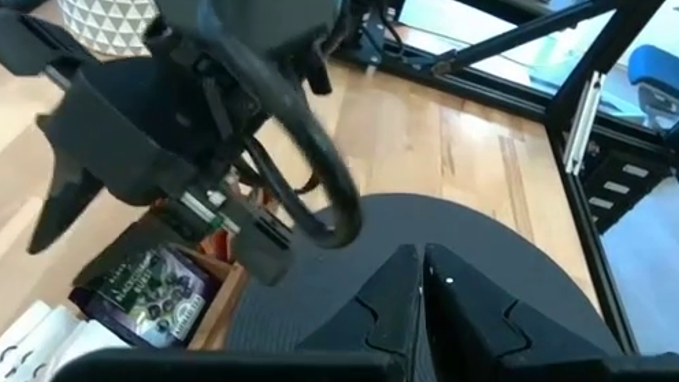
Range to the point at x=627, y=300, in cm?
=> That's 160.3cm.
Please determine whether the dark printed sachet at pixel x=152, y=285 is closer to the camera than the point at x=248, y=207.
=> Nope
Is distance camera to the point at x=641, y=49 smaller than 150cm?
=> Nope
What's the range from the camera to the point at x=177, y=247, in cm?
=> The depth is 32.8cm.
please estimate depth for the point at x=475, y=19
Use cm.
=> Depth: 100.8cm.
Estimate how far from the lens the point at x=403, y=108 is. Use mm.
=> The camera is 627mm from the point at x=403, y=108.
